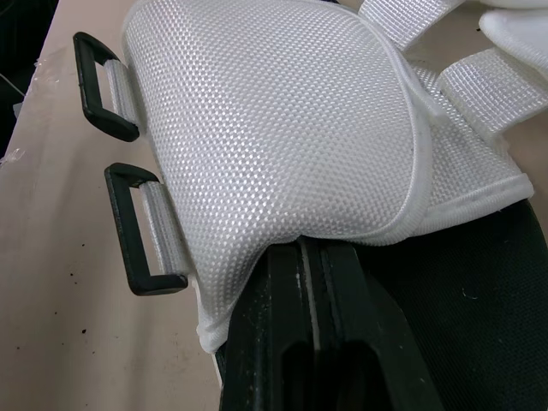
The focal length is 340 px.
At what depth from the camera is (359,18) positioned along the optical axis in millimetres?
116

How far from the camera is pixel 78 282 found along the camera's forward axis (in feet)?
0.46

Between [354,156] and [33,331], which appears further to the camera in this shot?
[33,331]

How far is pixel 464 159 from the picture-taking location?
105 mm

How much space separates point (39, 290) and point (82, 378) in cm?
4.9

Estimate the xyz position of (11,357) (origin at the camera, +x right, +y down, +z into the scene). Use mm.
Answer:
(-104, 59, 130)

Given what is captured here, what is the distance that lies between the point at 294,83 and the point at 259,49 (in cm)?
1.7

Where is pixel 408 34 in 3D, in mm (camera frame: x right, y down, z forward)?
(45, -59, 115)

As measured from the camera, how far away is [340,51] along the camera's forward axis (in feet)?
0.34

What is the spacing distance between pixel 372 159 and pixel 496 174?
50 millimetres

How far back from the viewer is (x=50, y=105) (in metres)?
0.22

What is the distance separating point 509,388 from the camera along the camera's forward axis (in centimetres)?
8.6

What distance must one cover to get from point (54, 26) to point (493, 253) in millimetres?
367

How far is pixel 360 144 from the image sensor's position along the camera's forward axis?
3.34 inches

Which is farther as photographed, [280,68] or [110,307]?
[110,307]

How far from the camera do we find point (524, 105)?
106 mm

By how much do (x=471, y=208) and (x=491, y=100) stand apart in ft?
0.13

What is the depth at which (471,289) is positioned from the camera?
0.322ft

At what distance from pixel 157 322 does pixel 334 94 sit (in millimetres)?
99

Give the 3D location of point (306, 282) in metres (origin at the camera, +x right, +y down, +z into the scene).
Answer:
(0.006, 0.014, 0.065)
